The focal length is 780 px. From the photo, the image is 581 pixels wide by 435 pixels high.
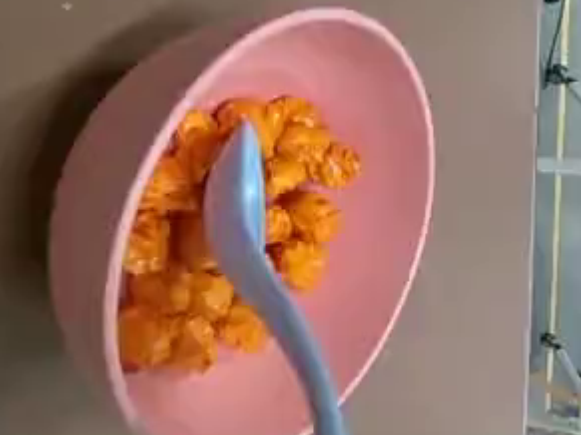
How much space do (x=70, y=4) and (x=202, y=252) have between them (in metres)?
0.079

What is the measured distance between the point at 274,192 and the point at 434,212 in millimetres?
179

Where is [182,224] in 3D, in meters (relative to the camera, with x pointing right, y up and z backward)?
(-0.032, -0.002, -0.246)

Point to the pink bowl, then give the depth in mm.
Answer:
(386, 112), 257 mm

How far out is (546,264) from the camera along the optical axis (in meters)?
3.398

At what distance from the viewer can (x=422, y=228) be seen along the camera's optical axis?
271 millimetres

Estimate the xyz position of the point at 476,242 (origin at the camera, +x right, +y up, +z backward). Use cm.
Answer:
(11.7, -1.6, -47.7)

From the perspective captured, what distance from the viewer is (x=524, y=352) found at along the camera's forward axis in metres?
0.630

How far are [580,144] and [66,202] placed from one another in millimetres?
3199

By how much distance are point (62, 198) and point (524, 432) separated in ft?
2.006

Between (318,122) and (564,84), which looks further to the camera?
(564,84)

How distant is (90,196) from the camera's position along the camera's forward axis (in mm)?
183

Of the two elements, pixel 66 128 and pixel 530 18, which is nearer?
pixel 66 128

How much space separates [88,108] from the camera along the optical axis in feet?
0.738

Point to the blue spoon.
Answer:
(286,322)

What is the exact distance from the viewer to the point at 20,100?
20.9 cm

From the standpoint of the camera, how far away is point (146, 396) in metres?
0.225

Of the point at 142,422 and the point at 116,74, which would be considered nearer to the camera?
the point at 142,422

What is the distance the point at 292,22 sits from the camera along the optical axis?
191mm
